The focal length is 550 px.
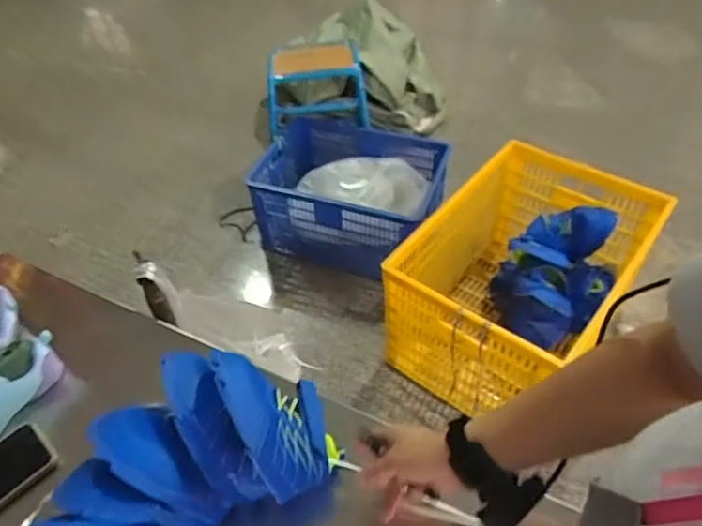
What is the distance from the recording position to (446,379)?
5.077 feet

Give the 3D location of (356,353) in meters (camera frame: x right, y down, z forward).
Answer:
(0.014, 0.273, 1.665)

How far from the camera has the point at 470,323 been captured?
4.095ft

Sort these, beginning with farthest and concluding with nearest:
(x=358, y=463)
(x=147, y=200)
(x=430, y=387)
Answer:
(x=147, y=200) → (x=430, y=387) → (x=358, y=463)

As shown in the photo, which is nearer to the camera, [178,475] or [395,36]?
[178,475]

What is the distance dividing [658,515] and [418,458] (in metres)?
0.30

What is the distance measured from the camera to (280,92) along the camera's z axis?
7.536 ft

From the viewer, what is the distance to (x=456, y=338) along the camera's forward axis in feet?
4.33

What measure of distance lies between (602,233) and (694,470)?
1.40m

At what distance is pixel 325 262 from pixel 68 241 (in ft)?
3.30

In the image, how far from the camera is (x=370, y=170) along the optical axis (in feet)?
5.97

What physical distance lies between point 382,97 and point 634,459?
2068 millimetres

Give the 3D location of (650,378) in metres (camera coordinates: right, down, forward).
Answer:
(0.232, 0.089, 0.443)

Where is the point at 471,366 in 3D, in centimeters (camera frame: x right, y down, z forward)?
(29.2, 25.0, 136.3)

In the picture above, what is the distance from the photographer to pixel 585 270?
61.17 inches

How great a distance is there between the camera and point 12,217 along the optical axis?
2.15 metres

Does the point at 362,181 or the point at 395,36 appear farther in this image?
the point at 395,36

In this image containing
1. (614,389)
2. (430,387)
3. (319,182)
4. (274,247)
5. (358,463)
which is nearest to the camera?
(614,389)

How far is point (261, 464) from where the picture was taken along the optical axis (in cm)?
54.1

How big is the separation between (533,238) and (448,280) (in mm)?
524

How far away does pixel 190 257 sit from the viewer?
204.8 cm

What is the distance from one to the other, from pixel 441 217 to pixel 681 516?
1277 mm

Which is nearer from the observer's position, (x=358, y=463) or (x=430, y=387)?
(x=358, y=463)
